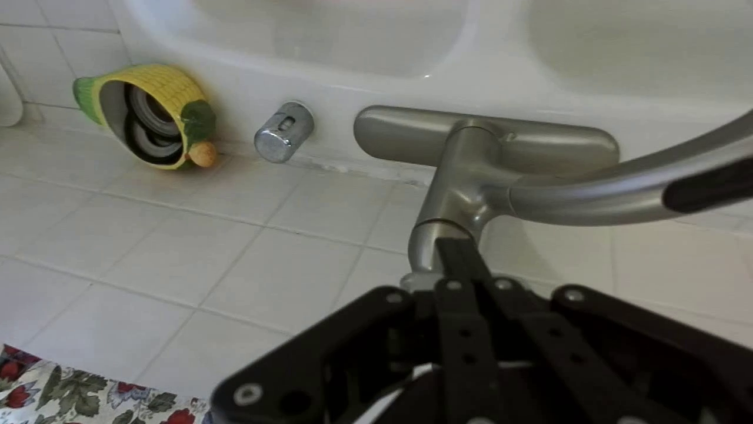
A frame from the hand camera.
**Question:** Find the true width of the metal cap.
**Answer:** 42 millimeters.

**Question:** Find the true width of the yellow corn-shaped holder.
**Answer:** 139 millimeters.

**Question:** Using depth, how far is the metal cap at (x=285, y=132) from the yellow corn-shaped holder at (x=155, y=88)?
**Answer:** 146 millimeters.

